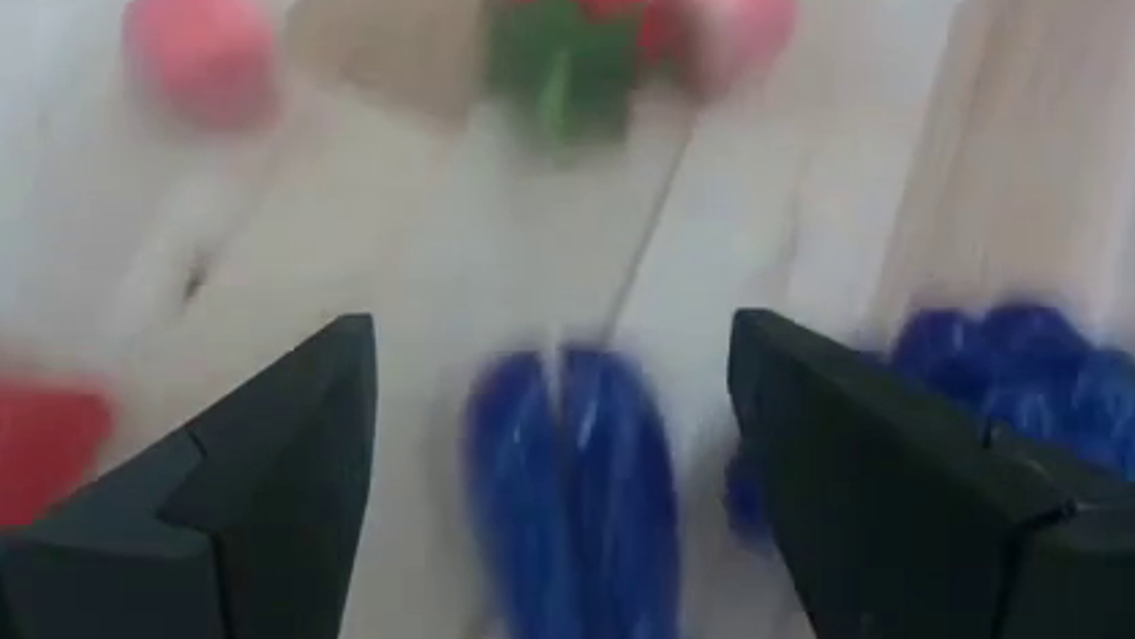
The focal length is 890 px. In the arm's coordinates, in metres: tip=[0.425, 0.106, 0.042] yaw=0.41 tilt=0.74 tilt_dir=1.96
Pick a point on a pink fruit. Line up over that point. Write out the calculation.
Pink fruit: pixel (200, 33)
Going straight down, the gripper lands at: (522, 409)
Offset right in the picture: about -0.061 m
Offset up in the picture: about 0.063 m
Picture right, in the arm's axes = (cos(yaw), sin(yaw)) = (cos(0.41), sin(0.41)) = (0.917, 0.399)
Picture up, in the arm's axes = (-sin(yaw), cos(yaw)) = (-0.399, 0.917)
Move = offset right * picture right + offset up * picture up = -0.061 * (0.917, 0.399) + 0.063 * (-0.399, 0.917) = (-0.081, 0.033) m
Target = tip + move = (0.425, 0.106) + (-0.081, 0.033) = (0.344, 0.139) m
Length of the move = sqrt((-0.081)^2 + 0.033^2) = 0.087 m
Lined up before the move (within 0.02 m)? 0.087 >= 0.02, so no
